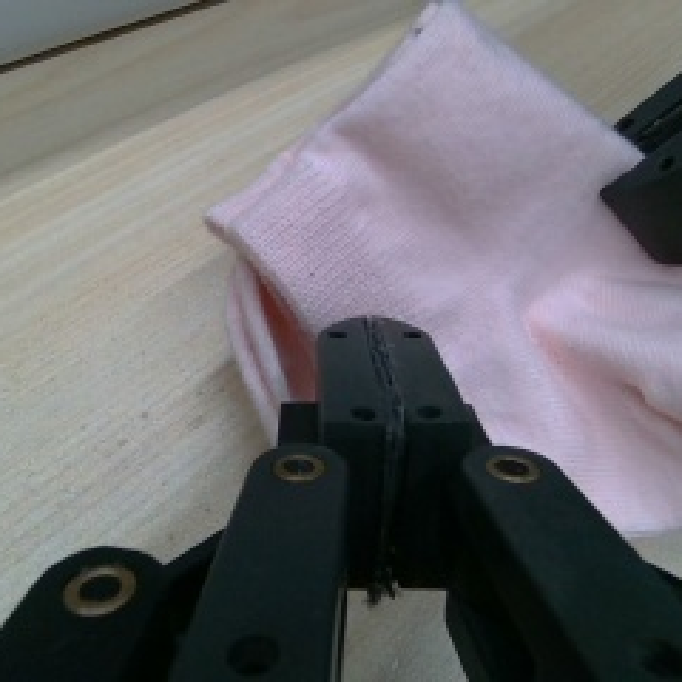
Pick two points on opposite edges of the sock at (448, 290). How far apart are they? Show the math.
Real size: about 8.3 cm
Endpoints: (305, 141), (675, 526)
Size in pixels = sqrt((675 - 305)^2 + (526 - 141)^2) = 534 px
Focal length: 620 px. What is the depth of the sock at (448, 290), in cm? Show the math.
Depth = focal length * real size / size in pixels = 620 * 8.3 / 534 = 9.6 cm
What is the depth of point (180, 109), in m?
0.173
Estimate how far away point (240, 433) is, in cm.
11.9
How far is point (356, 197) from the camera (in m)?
0.099
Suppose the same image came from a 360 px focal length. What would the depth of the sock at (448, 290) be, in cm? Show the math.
Depth = focal length * real size / size in pixels = 360 * 8.3 / 534 = 5.6 cm
